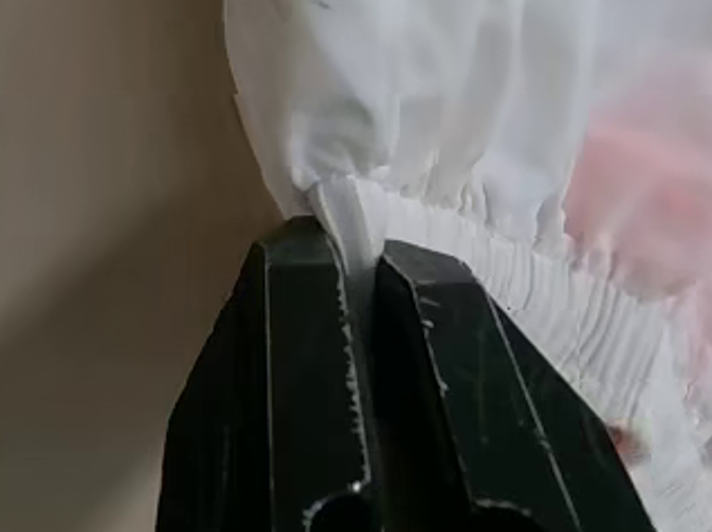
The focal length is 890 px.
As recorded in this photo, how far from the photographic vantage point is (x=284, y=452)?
0.206 ft

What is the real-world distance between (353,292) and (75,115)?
0.123ft

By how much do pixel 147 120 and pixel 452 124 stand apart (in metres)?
0.036

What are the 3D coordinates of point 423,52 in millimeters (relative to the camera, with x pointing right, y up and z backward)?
(8, 24, -101)

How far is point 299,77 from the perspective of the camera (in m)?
0.087

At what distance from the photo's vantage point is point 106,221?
10.0 centimetres

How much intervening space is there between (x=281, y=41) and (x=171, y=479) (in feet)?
0.143

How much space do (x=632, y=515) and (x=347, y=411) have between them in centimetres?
2.1

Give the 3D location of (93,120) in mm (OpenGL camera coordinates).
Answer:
(-29, 16, -96)

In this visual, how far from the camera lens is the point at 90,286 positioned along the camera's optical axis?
100 millimetres

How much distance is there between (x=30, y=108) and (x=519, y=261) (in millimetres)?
65

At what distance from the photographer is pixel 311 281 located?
78 mm

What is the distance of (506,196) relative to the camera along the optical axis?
0.388 feet

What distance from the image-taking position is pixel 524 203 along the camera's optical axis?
0.121 m

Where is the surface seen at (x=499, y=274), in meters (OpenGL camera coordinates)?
(0.019, -0.001, -0.118)

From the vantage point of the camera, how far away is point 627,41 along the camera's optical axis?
134 mm

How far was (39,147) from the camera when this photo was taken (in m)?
0.093

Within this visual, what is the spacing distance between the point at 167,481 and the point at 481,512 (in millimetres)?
22
